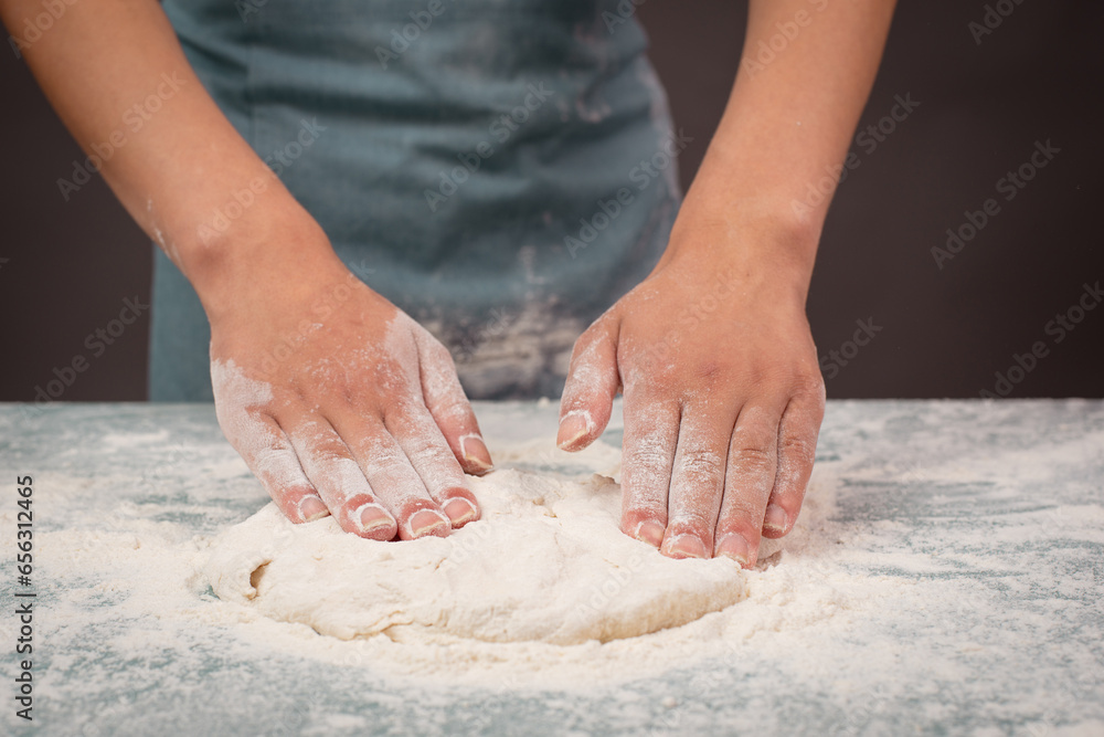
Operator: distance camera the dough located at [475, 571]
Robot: roughly 57.2 centimetres
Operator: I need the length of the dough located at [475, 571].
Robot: roughly 27.0 centimetres
